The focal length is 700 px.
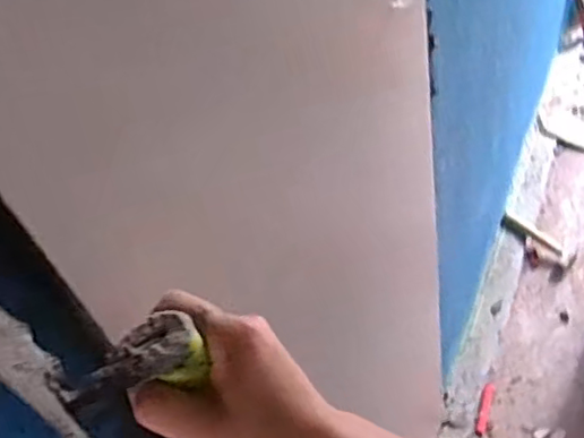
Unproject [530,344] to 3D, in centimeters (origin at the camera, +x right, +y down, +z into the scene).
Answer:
(64.1, 33.6, 177.0)

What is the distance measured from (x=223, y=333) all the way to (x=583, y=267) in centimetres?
172.5

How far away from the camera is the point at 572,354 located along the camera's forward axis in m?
1.669

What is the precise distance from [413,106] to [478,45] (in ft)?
1.369

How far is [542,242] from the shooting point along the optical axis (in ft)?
6.471

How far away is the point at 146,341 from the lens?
0.368 metres

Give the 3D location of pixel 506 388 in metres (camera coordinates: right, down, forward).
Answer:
(0.557, 0.440, 1.706)

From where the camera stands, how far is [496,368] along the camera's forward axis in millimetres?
1762

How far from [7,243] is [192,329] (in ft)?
0.307

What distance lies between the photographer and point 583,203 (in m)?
2.067

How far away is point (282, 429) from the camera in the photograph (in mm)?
380

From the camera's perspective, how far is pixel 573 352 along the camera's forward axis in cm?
167.1

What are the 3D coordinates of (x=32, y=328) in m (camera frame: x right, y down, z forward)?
(-0.124, 0.055, 0.362)

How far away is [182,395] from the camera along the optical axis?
1.234 ft

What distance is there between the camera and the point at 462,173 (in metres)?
1.327
